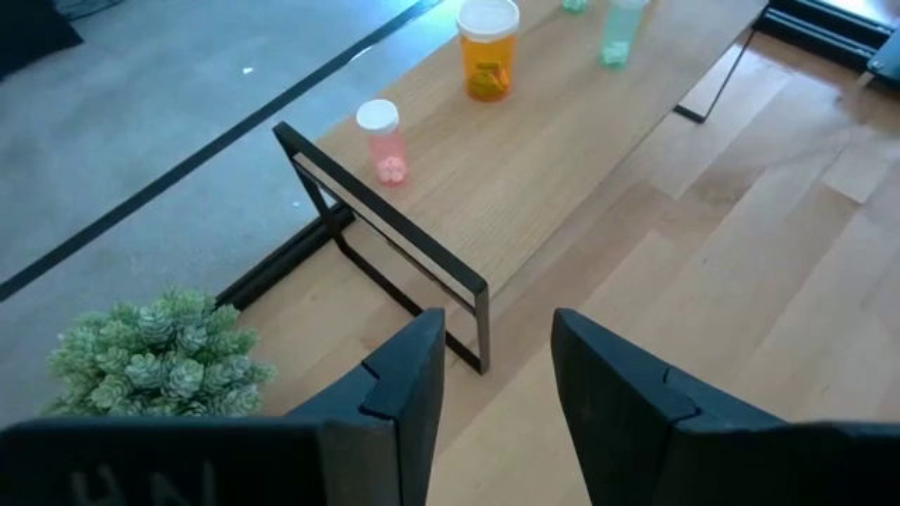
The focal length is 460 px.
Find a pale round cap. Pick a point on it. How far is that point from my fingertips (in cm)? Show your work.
Where the fingertips would meet: pixel (495, 337), depth ≈ 11.0 cm
Pale round cap: pixel (376, 114), depth ≈ 28.8 cm
Forward = object depth - fingertip depth = 28.8 - 11.0 = 17.8 cm
Right of the fingertips ≈ -5.9 cm
Down from the fingertips ≈ -11.0 cm
Straight-line distance = √(forward² + right² + down²) = √(17.8² + (-5.9)² + (-11.0)²) = 21.7 cm
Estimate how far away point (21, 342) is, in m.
1.26
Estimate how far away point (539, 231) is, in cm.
31.2
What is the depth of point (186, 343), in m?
0.31
